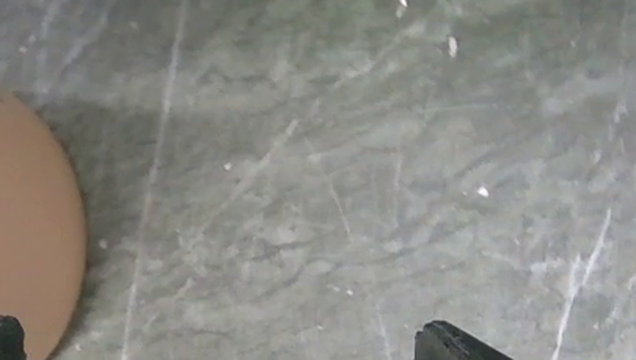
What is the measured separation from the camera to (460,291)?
1.042 ft

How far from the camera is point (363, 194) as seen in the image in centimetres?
34.0

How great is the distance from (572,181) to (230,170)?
170mm

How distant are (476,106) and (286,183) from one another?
0.100 metres

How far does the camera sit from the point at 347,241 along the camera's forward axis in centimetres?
34.1

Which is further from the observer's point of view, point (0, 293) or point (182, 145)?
point (182, 145)

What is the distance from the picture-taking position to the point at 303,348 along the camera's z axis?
346 millimetres

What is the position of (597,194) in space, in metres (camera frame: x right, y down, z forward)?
(0.116, 0.007, 0.298)

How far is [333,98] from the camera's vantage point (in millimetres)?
349

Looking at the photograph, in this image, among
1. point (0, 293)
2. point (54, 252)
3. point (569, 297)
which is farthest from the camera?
point (54, 252)

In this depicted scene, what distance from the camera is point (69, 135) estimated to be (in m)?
0.419

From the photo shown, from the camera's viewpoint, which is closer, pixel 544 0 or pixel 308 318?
pixel 544 0

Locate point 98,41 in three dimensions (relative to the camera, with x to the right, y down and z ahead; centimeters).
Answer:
(-13.5, -8.4, 41.5)

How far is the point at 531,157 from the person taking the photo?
1.018 feet

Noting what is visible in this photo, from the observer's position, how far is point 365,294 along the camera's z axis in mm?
335

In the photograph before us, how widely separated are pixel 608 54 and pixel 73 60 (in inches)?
11.80

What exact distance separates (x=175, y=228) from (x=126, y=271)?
0.044 meters

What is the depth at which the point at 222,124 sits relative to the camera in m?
0.375

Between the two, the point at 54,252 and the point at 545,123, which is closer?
the point at 545,123

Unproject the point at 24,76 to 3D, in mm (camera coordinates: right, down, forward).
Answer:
(-194, -68, 439)

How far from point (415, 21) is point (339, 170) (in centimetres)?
7.8

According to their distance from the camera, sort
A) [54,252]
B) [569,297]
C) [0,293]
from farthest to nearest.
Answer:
[54,252] → [0,293] → [569,297]

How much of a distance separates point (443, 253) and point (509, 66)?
0.088 m
